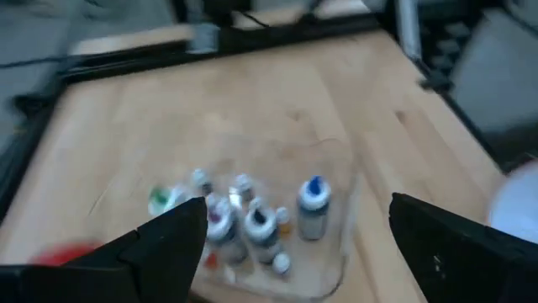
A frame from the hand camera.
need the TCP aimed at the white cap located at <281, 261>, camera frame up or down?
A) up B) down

B

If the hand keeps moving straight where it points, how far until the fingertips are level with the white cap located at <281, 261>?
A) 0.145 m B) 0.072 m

A

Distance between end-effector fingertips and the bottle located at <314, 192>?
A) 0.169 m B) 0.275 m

A

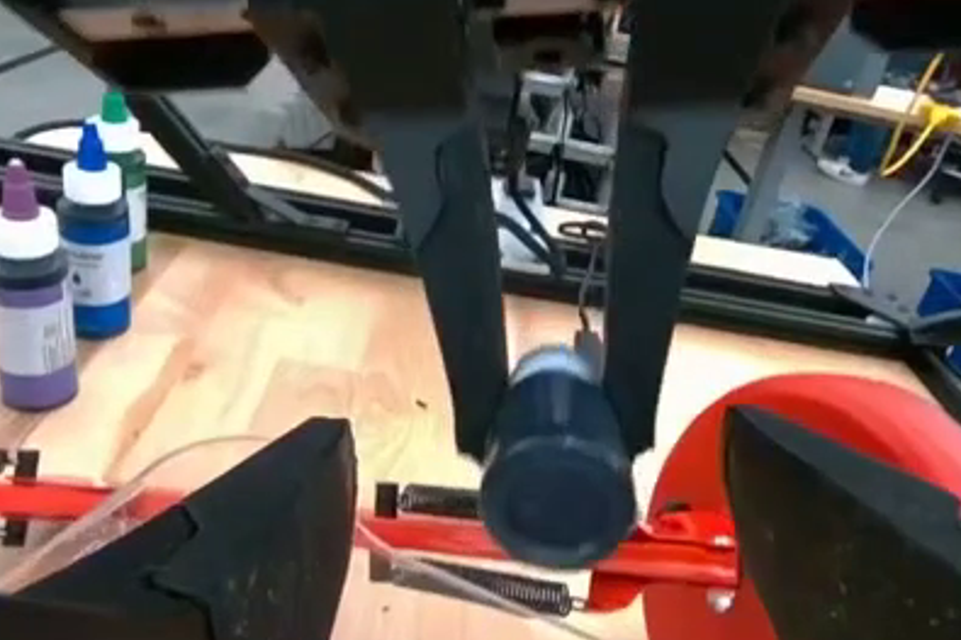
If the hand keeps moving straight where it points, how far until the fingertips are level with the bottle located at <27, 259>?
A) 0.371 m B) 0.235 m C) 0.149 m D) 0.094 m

B

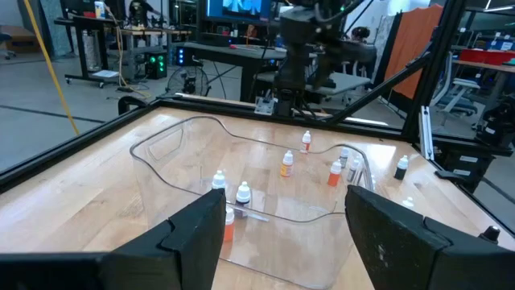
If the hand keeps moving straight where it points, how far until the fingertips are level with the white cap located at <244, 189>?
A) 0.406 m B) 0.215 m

B

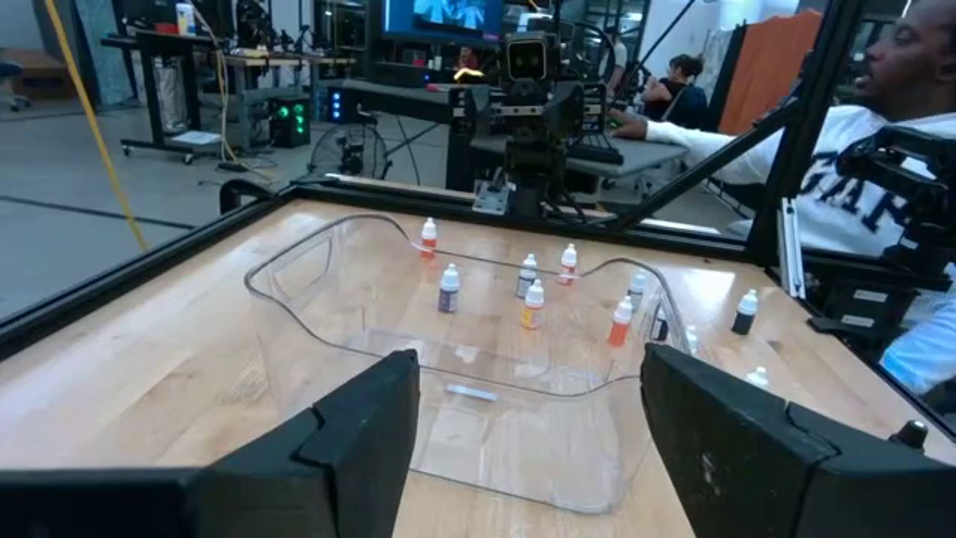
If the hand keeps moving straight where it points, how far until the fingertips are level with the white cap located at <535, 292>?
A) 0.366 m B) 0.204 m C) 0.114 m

A

